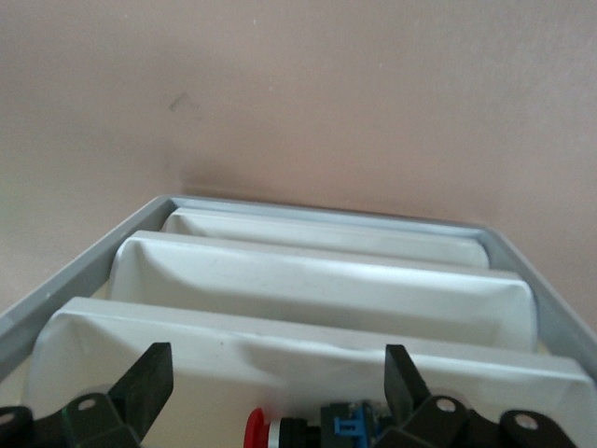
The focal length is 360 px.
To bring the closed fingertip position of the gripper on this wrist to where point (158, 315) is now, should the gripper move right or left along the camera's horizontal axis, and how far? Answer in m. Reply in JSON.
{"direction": "left", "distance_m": 0.059}

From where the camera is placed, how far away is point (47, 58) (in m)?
0.283

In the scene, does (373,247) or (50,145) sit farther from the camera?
(50,145)

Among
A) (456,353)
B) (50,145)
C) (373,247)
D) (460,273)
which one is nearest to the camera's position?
(456,353)

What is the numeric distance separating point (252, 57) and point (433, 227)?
0.624ft

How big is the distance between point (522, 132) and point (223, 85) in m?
0.225

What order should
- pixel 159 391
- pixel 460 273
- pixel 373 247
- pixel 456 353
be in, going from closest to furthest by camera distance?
pixel 159 391 → pixel 456 353 → pixel 460 273 → pixel 373 247

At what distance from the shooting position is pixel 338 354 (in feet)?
0.550

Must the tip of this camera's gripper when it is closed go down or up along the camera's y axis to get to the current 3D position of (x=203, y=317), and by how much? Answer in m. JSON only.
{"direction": "up", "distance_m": 0.019}

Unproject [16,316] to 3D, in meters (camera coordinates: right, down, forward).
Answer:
(-0.130, 0.041, 0.164)

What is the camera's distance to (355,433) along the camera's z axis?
174mm

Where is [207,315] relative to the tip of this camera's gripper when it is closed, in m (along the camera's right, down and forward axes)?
(-0.035, -0.020, 0.010)

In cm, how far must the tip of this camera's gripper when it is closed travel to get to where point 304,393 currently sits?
3.3

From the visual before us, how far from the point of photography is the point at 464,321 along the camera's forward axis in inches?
9.22

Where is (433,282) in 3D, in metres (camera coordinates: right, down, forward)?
(0.082, 0.034, 0.224)

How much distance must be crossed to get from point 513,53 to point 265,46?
0.560 feet

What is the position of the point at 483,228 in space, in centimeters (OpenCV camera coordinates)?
(14.7, 0.0, 28.9)

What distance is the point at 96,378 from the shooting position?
193 mm

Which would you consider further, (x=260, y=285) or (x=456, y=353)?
(x=260, y=285)

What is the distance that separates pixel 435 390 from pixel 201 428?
132 millimetres

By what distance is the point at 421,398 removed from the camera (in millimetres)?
113

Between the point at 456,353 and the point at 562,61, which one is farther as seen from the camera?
the point at 562,61

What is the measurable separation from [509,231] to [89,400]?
1.004ft

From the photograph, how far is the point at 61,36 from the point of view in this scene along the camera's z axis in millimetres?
274

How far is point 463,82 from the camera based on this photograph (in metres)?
0.253

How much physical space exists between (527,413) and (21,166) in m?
0.406

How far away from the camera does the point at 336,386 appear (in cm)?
17.9
